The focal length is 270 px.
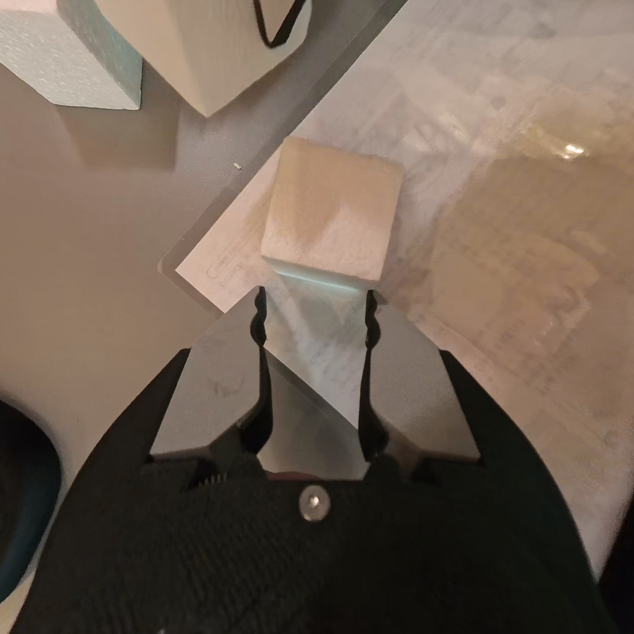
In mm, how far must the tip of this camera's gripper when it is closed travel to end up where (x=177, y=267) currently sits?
81

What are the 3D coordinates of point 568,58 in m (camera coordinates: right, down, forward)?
(0.140, -0.144, 0.148)

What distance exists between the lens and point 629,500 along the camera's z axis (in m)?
0.139

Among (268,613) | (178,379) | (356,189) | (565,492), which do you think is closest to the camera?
(268,613)

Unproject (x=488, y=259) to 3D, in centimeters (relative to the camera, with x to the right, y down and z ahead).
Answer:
(9.4, -3.2, 14.7)

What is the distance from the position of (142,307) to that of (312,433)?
0.122m

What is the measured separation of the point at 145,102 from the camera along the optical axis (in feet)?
0.500

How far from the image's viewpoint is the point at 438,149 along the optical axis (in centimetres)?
15.1

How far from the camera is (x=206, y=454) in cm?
6.2

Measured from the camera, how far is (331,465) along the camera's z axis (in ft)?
0.502

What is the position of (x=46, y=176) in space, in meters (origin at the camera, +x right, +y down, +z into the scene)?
(-0.154, -0.080, 0.152)

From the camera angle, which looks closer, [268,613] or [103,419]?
[268,613]

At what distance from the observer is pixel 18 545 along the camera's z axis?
0.139m

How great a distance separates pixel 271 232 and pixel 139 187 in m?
0.106

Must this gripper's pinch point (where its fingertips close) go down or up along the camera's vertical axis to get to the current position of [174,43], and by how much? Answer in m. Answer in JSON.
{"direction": "up", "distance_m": 0.058}

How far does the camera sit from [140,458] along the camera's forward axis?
61mm

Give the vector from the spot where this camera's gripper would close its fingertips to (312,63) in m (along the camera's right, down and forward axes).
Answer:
(-0.002, -0.131, 0.001)

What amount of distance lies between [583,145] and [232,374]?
0.216 metres

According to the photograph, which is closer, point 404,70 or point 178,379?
point 178,379

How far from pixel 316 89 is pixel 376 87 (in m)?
0.034

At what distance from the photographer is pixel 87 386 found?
0.152 metres

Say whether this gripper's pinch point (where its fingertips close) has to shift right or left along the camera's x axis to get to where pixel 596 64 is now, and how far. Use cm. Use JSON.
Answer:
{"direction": "right", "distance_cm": 15.5}

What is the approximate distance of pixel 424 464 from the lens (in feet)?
0.202

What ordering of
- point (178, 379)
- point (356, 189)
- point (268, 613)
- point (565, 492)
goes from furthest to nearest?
1. point (565, 492)
2. point (356, 189)
3. point (178, 379)
4. point (268, 613)

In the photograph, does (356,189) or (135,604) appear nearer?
(135,604)

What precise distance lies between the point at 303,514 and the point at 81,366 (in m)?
0.168

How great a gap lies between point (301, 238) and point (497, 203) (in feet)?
0.393
